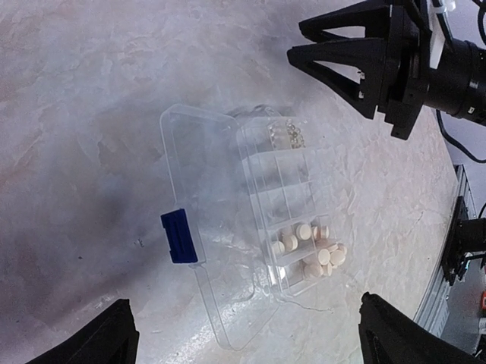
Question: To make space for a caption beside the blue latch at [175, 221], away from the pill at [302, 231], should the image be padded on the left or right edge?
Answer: Left.

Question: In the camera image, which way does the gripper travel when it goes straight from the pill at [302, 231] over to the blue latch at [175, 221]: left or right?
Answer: Left.

